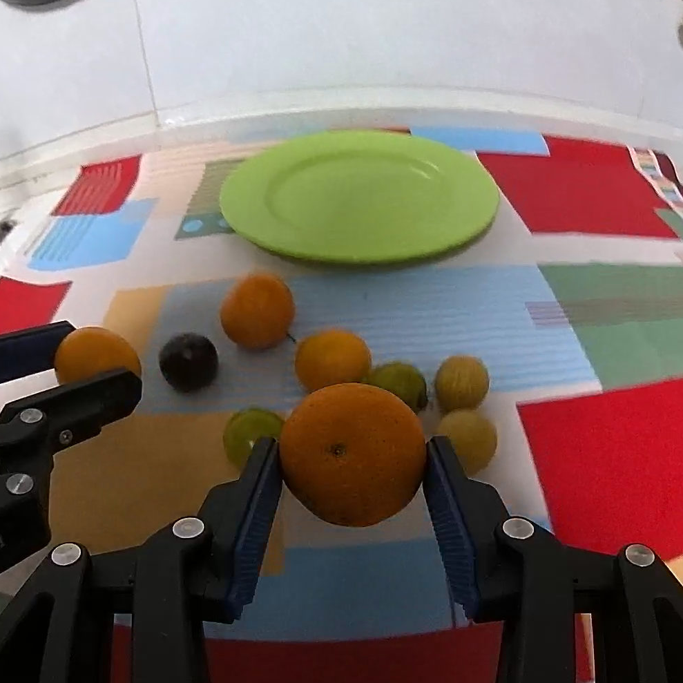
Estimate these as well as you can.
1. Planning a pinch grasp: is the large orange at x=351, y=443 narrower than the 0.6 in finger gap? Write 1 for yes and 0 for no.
0
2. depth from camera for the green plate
13.0 in
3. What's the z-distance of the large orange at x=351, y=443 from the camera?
4.0 in
